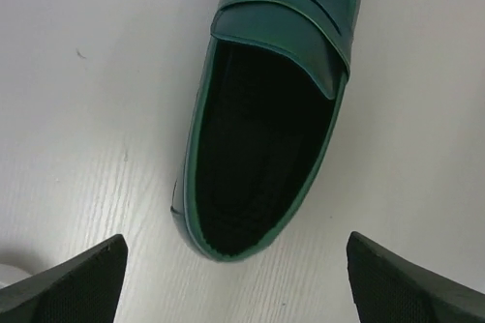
Q1. What left-right shift would put the TCP in line with the dark green leather shoe (cm)? Answer in a sentence.
A1. Measured sideways from the fingers, the position of the dark green leather shoe is 0.5 centimeters to the right.

Q2. Along the viewing direction, how far away is the dark green leather shoe (cm)? Answer in a sentence.
A2. The depth at the dark green leather shoe is 26.8 centimeters.

